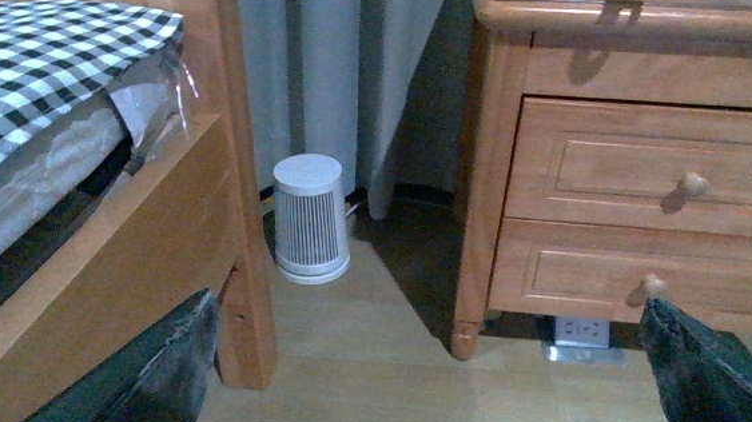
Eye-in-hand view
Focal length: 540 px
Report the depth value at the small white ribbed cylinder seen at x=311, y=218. 85.7 centimeters.
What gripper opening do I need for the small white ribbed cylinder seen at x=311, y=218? 11.7 centimeters.
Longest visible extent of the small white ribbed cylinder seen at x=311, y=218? 21.9 centimeters.
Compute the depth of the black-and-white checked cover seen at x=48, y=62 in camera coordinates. 31.1 centimeters.
